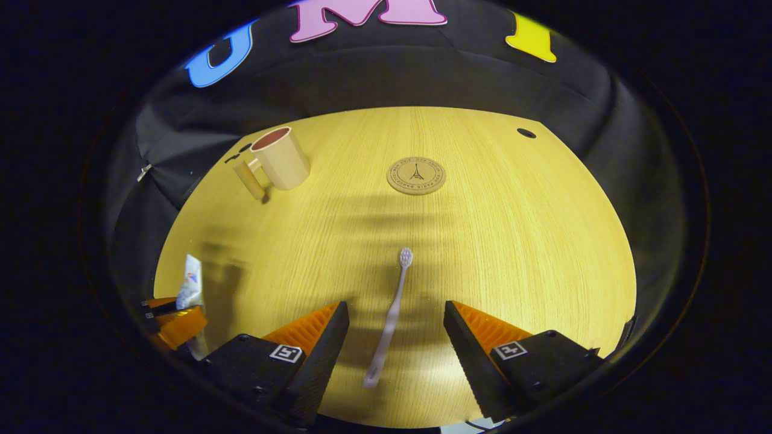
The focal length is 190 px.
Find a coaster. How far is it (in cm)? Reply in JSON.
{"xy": [417, 172], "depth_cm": 29.0}
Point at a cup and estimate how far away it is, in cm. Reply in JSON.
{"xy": [280, 157], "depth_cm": 25.4}
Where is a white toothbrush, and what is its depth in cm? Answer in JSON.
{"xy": [406, 255], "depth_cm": 21.1}
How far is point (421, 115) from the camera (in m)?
0.43
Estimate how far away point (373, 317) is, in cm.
17.5
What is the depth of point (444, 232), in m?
0.22
